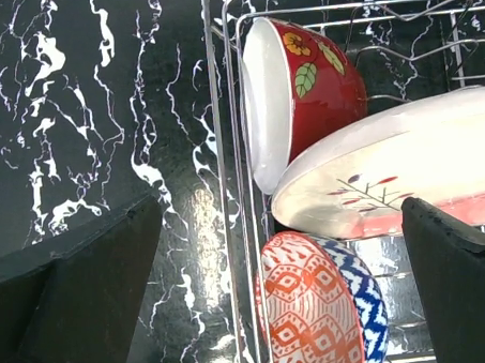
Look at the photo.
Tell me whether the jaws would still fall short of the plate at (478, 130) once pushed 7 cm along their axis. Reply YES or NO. NO.
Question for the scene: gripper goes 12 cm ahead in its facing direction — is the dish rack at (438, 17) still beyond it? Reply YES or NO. YES.
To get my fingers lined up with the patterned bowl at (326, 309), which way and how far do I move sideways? Right by 2.4 cm.
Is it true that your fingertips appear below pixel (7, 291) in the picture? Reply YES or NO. NO.
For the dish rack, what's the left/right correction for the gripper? Right by 13.3 cm.
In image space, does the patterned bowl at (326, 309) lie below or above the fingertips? Below.
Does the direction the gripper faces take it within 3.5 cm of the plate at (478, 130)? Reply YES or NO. NO.
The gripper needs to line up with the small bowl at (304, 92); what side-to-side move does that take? Right by 1.0 cm.
